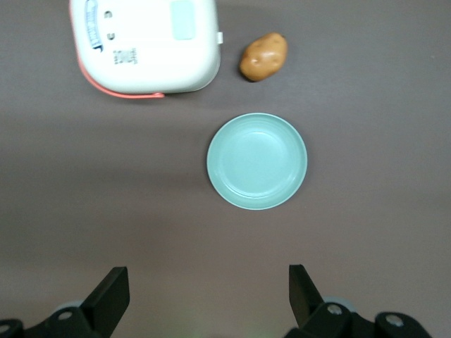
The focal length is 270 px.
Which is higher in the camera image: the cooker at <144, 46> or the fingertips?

the cooker at <144, 46>

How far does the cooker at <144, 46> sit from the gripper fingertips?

approximately 304 millimeters

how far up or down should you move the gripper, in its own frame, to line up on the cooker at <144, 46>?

up by 186 millimeters

